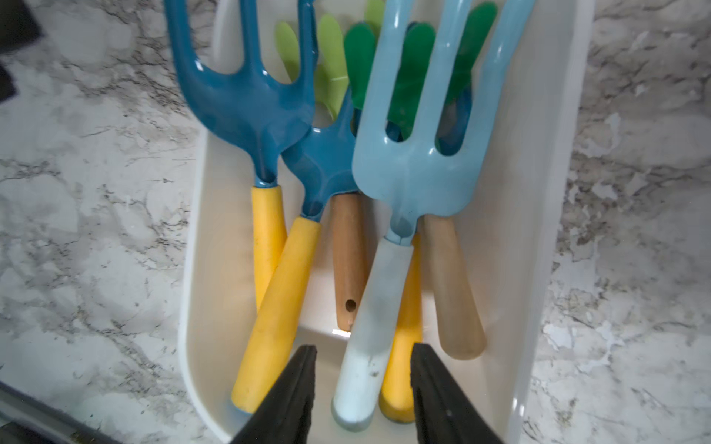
What planar nudge makes the fingers point straight at the pale blue hand rake at column 415, row 169?
Right 2.6 cm, then up 5.7 cm

Project the fingertip-to-pale blue hand rake at column 415, row 169 vector onto the approach axis: how long is it?
4.9 cm

